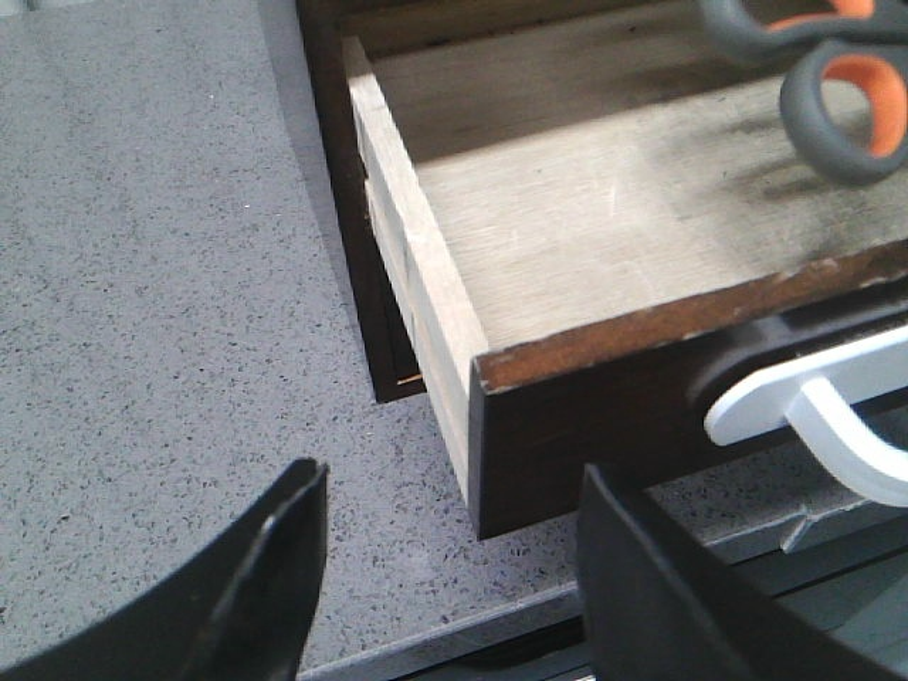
1. If this image were split down the middle into two tiles, which tile would lack the white curved handle at (823, 412), left or right?
left
2. Hit the white curved handle at (823, 412) from its right side, as seen in the image: would it move toward the picture's middle?
yes
